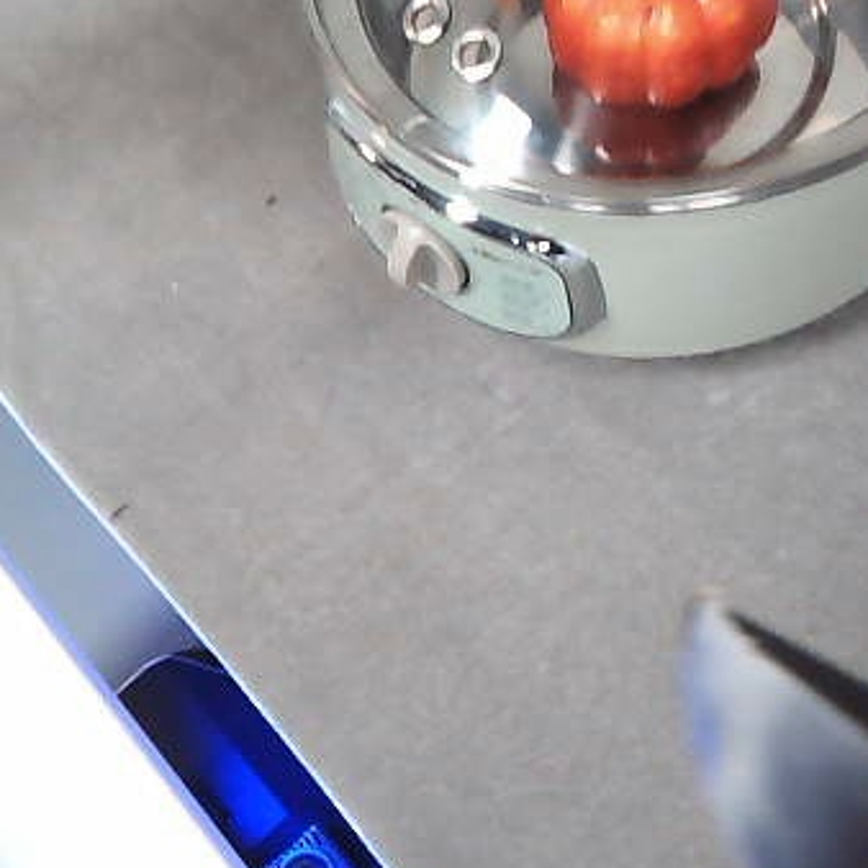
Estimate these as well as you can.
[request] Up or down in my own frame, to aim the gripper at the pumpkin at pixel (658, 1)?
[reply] up
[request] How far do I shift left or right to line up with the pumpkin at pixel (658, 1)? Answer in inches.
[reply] right: 4.8
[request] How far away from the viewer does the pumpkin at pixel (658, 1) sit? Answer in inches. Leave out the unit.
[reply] 15.7
